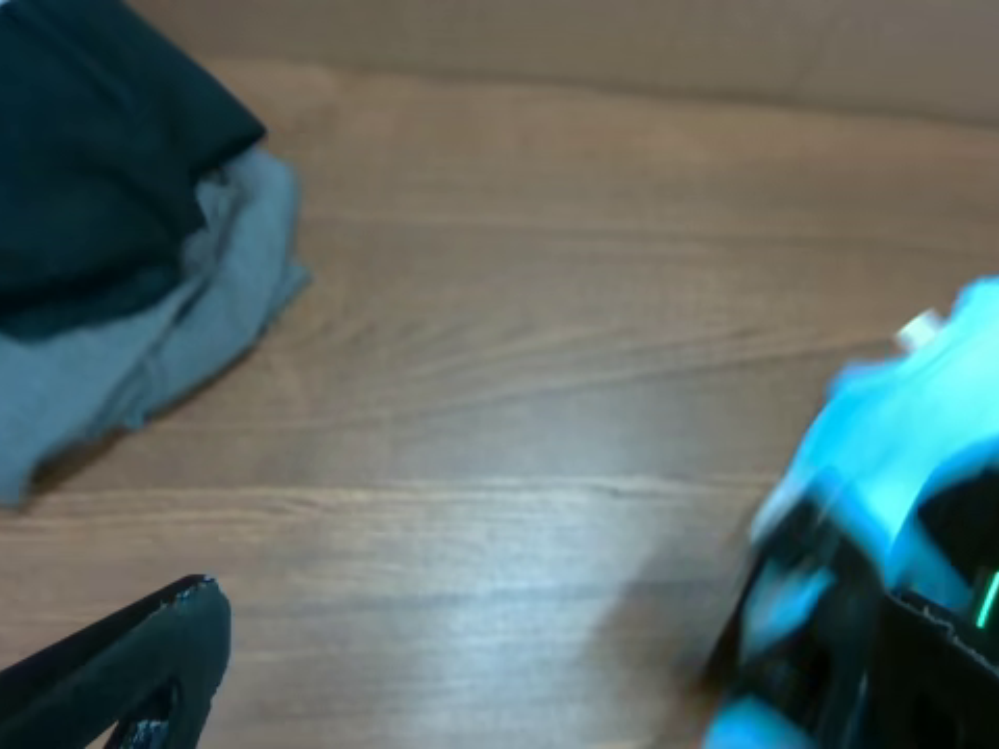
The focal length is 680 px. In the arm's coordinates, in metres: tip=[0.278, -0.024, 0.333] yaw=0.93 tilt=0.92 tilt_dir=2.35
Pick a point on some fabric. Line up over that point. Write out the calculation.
Fabric: pixel (3, 398)
Where the gripper would land: (433, 677)
Gap right in the picture ≈ -0.232 m
Gap up in the picture ≈ 0.124 m
Picture right, in the arm's axes = (cos(yaw), sin(yaw)) = (cos(0.93), sin(0.93)) = (0.598, 0.802)
Picture up, in the arm's axes = (-sin(yaw), cos(yaw)) = (-0.802, 0.598)
Move = gap right * picture right + gap up * picture up = -0.232 * (0.598, 0.802) + 0.124 * (-0.802, 0.598) = (-0.238, -0.112) m
Target = tip + move = (0.278, -0.024) + (-0.238, -0.112) = (0.040, -0.136) m
Distance to move = sqrt((-0.238)^2 + (-0.112)^2) = 0.263 m
Lined up to begin with (within 0.02 m)? 0.263 >= 0.02, so no
